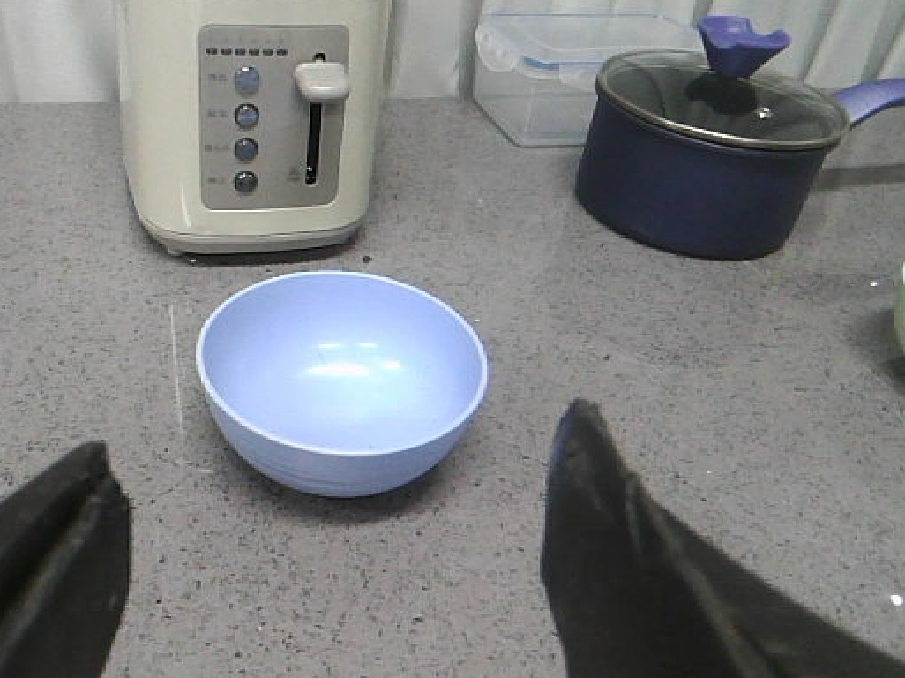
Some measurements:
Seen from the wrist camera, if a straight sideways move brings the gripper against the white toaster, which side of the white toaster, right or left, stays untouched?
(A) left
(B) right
(A)
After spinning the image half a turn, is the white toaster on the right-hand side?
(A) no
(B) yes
(B)
